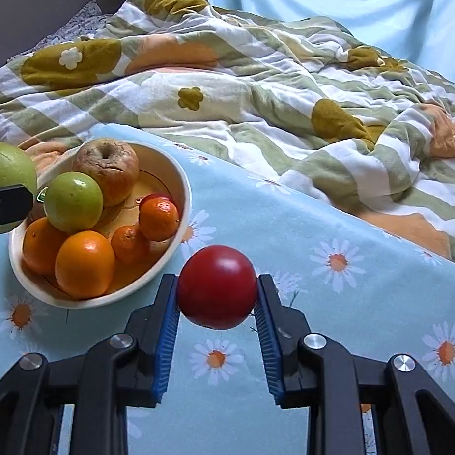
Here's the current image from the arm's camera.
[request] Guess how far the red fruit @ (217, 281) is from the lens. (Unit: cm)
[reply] Roughly 10.5 centimeters.
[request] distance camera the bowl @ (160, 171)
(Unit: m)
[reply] Approximately 0.323 meters.
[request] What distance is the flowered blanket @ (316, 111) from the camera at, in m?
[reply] The camera is 0.625 meters from the flowered blanket @ (316, 111).
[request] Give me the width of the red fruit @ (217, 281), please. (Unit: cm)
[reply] Maybe 3.0 centimeters.
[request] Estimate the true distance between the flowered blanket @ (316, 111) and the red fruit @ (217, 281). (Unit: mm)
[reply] Best guess: 617 millimeters.
